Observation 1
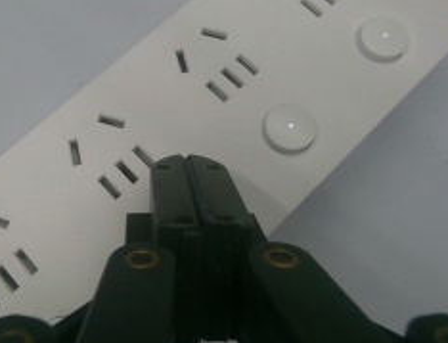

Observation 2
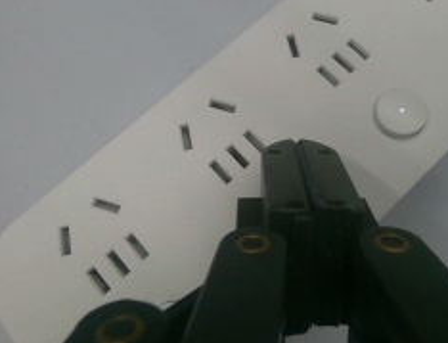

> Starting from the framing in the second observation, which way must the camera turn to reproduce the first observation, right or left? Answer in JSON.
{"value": "right"}
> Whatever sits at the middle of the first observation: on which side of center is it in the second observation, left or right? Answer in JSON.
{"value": "right"}
